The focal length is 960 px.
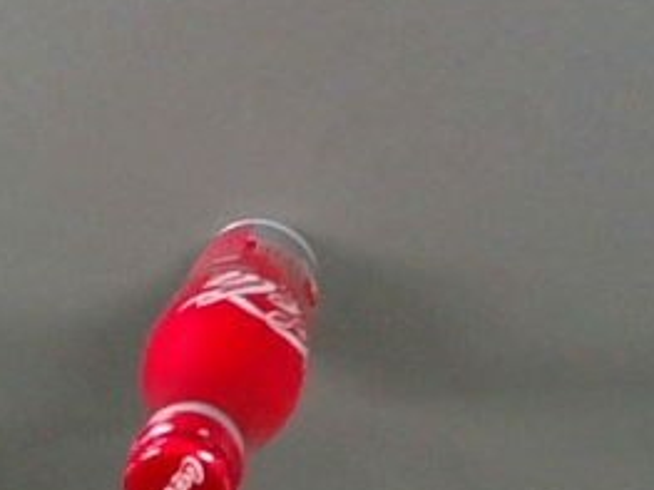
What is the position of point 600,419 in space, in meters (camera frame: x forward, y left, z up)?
(0.421, -0.117, -0.074)

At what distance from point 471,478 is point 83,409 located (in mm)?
172

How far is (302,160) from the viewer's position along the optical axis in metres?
0.39

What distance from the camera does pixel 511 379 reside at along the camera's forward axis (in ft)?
1.37

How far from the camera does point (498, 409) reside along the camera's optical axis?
1.377ft

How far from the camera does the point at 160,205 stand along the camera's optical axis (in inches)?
15.70

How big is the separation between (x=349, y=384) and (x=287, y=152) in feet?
0.34

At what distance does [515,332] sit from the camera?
0.41 m

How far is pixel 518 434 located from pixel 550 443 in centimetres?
1.5

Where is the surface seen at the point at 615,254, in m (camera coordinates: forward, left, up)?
(0.403, -0.119, -0.004)

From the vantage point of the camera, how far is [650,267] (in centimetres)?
40.5

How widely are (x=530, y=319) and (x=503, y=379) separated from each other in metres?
0.03

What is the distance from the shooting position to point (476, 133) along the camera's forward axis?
0.39 m

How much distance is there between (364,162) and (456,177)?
0.04 meters

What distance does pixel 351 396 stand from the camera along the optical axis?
419mm

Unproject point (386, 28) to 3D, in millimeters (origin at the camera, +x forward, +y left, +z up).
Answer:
(381, -24, 87)

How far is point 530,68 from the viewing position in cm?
38.5

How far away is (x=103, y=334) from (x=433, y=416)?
147 millimetres
